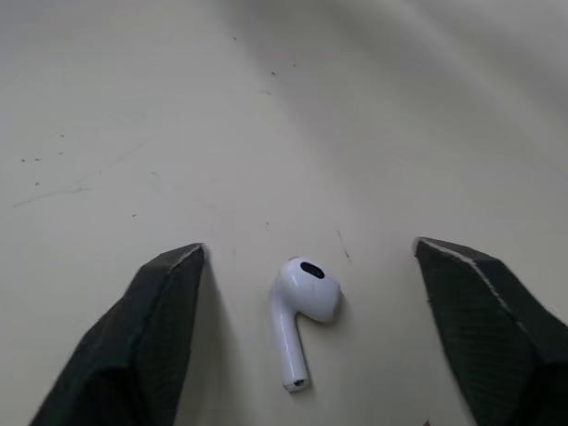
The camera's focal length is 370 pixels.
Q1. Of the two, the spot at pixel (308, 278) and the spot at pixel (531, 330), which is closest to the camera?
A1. The spot at pixel (531, 330)

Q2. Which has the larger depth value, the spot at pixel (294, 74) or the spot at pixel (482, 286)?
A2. The spot at pixel (294, 74)

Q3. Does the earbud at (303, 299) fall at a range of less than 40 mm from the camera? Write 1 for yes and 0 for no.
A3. 0

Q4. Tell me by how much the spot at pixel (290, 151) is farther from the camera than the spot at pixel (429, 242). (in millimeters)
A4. 24 mm

